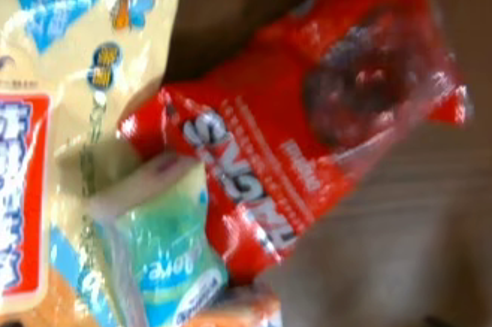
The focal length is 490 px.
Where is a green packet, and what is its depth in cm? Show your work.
Location: (166, 272)
Opposite edges: (141, 168), (180, 324)
Size in pixels = sqrt((180 - 141)^2 + (324 - 168)^2) = 161 px
Physical size: about 7.1 cm
Depth = focal length * physical size / size in pixels = 490 * 7.1 / 161 = 21.6 cm
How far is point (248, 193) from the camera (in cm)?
23.4
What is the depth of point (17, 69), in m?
0.173
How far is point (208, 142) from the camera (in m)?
0.221
